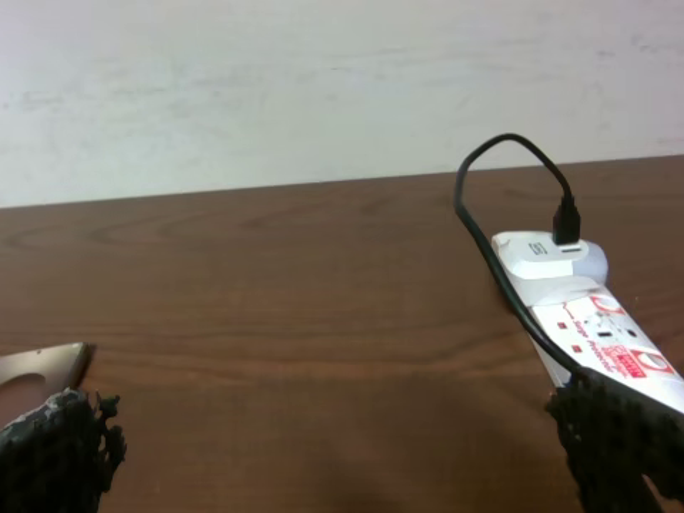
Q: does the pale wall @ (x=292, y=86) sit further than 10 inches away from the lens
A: Yep.
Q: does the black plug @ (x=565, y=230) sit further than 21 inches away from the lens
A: Nope.
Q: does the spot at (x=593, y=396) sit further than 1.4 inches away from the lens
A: Yep.
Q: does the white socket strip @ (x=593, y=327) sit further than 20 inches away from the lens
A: Nope.
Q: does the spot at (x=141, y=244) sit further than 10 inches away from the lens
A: Yep.
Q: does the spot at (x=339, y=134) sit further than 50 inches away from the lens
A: Nope.
